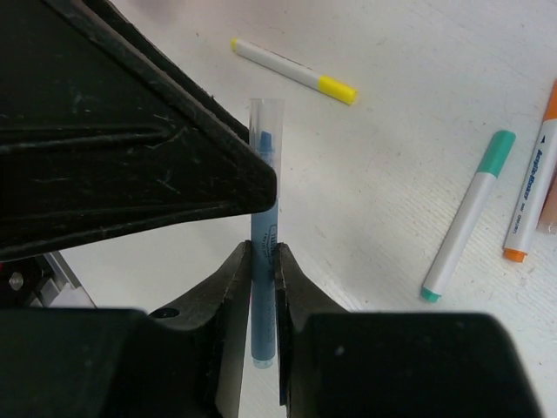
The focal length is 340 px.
Q: For this image, determine the depth of the point at (520, 298). Report lengths in cm.
A: That's 21.8 cm.
Q: The point at (325, 225) and the point at (520, 298): distance, in cm?
A: Estimated: 13.7 cm.
Q: What's the camera's distance to the point at (154, 291), in cm?
A: That's 31.6 cm.
